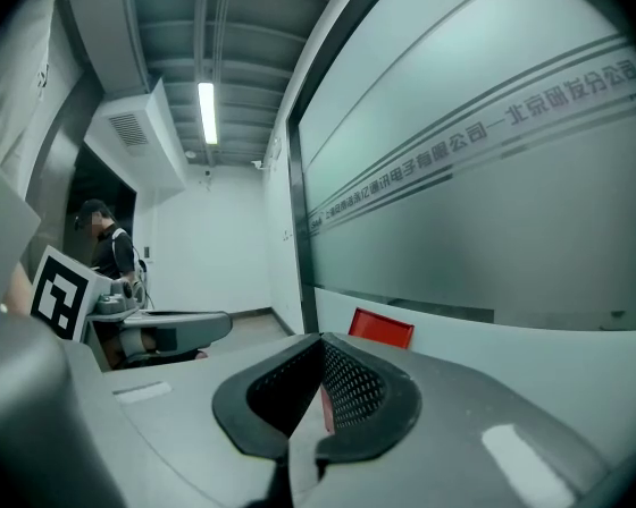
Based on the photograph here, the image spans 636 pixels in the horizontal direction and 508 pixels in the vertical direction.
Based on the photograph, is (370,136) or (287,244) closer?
(370,136)

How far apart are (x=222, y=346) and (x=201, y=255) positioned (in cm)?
193.9

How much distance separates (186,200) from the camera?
10.119 feet

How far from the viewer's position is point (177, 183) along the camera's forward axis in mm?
2786

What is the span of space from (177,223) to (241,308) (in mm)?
2255

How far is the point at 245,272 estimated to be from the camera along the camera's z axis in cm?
337.2

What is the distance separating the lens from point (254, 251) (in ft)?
11.41

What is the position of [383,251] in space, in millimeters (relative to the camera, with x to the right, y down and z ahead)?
(291, -12, 733)

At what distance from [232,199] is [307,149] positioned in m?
2.69

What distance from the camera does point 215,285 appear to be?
10.307ft

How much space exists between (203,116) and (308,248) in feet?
8.29

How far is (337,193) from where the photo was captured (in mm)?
1031

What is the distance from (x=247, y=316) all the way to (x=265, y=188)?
2.67 meters

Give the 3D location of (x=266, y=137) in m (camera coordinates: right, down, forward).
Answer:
(-0.982, -2.201, 2.788)

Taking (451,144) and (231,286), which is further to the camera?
(231,286)

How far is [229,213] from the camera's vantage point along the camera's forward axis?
3.37 m

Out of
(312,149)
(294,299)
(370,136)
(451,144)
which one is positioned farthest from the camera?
(294,299)

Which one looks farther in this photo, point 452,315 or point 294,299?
point 294,299

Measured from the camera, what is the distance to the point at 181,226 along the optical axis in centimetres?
300.9

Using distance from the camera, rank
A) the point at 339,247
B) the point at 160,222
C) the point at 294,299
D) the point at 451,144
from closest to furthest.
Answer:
the point at 451,144 < the point at 339,247 < the point at 294,299 < the point at 160,222

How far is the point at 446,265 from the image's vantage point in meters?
0.47

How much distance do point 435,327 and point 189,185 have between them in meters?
4.56

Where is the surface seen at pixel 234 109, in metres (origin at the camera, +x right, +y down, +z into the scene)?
(-1.277, -2.200, 1.975)
